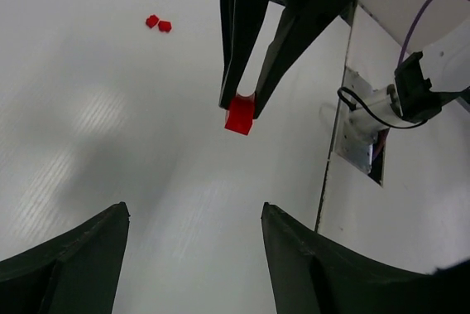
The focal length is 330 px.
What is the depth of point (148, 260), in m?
0.342
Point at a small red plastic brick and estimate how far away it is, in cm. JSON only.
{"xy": [239, 116], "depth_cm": 20.8}
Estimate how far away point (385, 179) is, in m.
0.590
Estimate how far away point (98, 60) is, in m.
0.375
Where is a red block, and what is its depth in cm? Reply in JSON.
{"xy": [165, 26], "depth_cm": 43.0}
